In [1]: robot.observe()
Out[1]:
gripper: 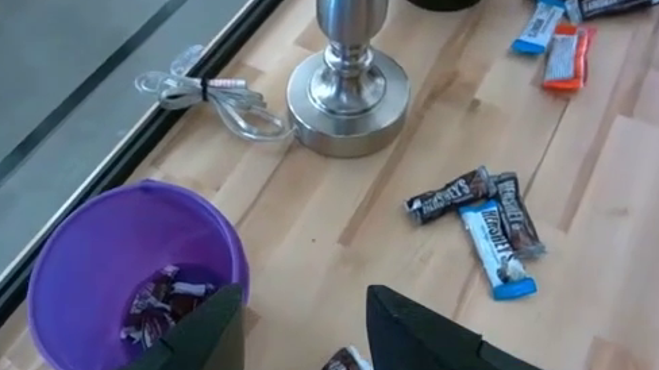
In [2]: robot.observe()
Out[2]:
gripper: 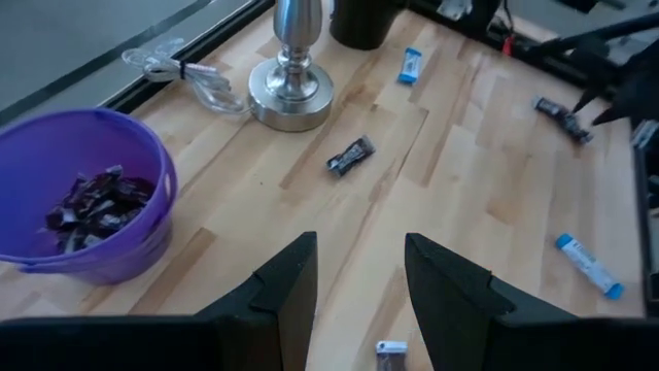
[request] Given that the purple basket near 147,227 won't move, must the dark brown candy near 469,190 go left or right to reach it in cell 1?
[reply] Left.
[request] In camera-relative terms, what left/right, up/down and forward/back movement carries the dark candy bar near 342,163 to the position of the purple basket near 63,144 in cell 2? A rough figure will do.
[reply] Left by 27cm; up by 1cm; back by 14cm.
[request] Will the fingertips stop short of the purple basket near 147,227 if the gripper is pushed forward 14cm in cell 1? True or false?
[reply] True.
